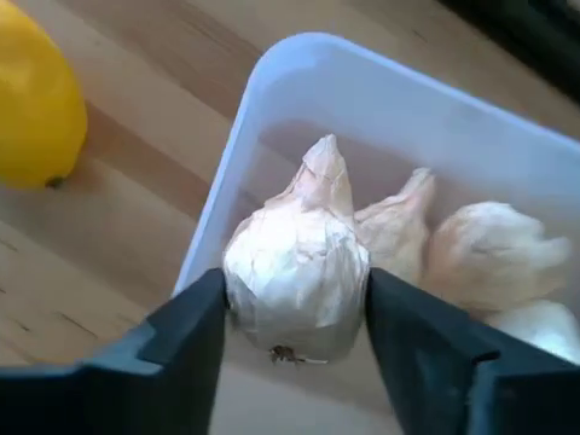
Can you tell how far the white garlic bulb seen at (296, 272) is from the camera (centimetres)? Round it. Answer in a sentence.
In camera coordinates, the white garlic bulb seen at (296, 272) has a depth of 9 cm.

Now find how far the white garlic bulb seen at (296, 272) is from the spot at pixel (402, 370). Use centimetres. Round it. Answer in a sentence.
The distance separating the spot at pixel (402, 370) and the white garlic bulb seen at (296, 272) is roughly 3 cm.

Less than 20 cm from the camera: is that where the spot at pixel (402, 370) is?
Yep

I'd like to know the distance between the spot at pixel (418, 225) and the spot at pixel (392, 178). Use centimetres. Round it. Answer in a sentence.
The Euclidean distance from the spot at pixel (418, 225) to the spot at pixel (392, 178) measures 3 cm.

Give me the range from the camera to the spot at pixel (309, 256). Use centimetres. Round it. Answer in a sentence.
The image puts the spot at pixel (309, 256) at a depth of 9 cm.

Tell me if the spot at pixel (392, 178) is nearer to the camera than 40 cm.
Yep

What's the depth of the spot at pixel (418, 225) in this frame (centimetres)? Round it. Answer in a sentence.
The distance from the camera to the spot at pixel (418, 225) is 15 cm.

